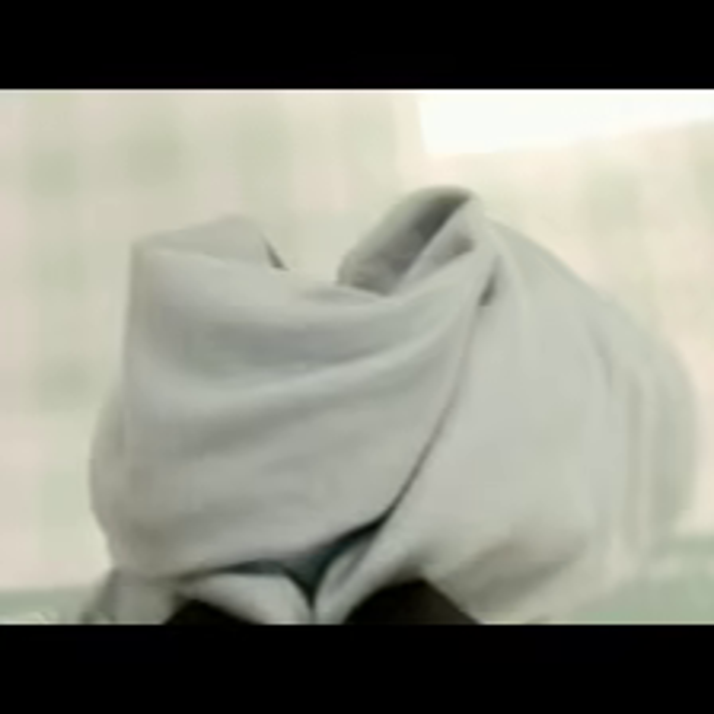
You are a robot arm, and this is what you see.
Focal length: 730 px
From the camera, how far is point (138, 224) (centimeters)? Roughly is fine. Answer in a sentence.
Seen from the camera, point (138, 224) lies at a depth of 54 centimeters.
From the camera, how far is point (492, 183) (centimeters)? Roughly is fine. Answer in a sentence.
Seen from the camera, point (492, 183) lies at a depth of 53 centimeters.
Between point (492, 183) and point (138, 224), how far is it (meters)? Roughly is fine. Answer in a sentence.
The straight-line distance between point (138, 224) and point (492, 183) is 0.26 meters.
